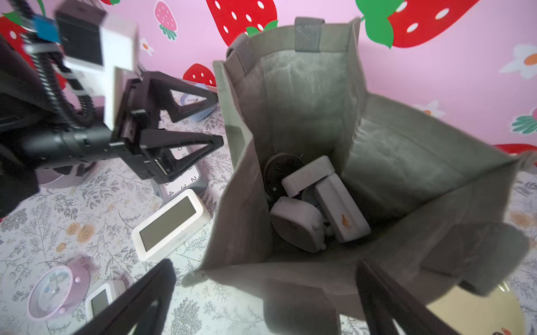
Query: Would lining up on the white digital alarm clock near (183,215) mean heading right? Write 1 for yes and 0 for no.
Result: 0
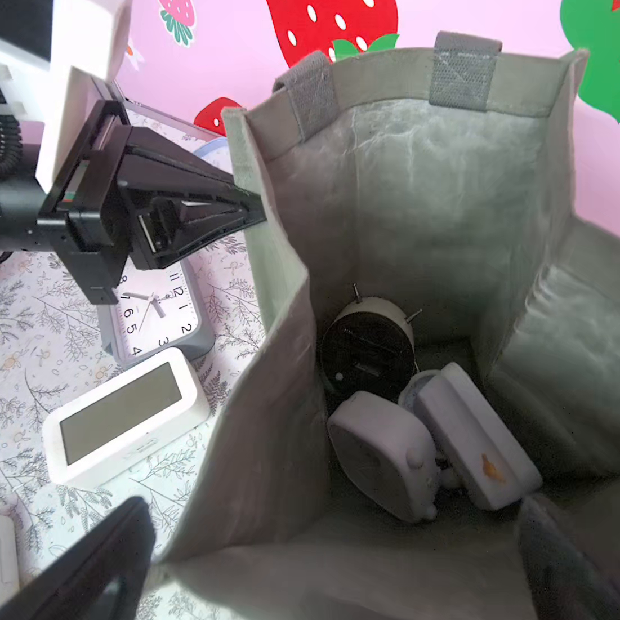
Query: Would lining up on the white alarm clock near (148,405) mean heading right? Write 1 for yes and 0 for no.
Result: 0
